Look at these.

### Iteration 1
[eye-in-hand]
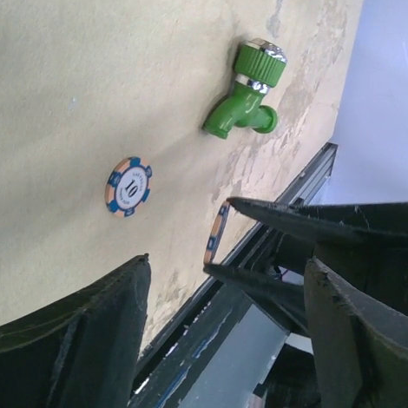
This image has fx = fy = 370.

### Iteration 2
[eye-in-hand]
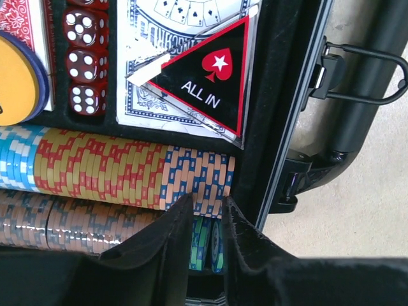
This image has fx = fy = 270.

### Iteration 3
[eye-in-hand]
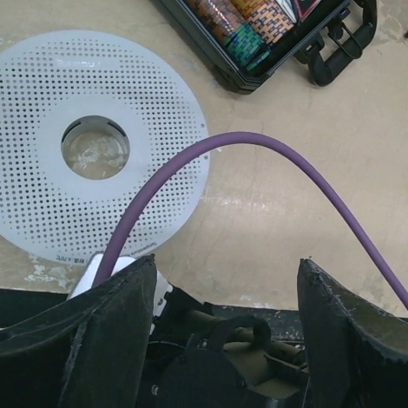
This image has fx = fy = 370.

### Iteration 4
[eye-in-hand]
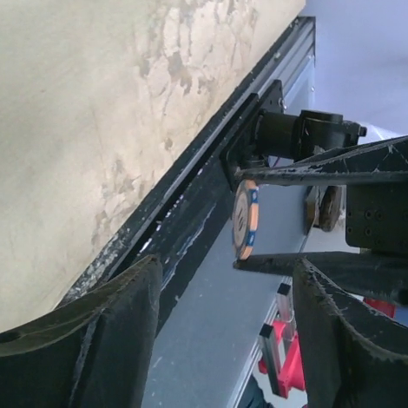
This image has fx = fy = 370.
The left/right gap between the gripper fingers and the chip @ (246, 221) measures 0.8 centimetres to the right.
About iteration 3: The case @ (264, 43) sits 41.2 centimetres from the camera.
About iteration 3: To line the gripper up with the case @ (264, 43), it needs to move 2.8 centimetres to the right.
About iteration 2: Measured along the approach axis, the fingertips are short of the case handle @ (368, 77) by 4.6 centimetres.
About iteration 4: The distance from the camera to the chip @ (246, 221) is 17.3 centimetres.
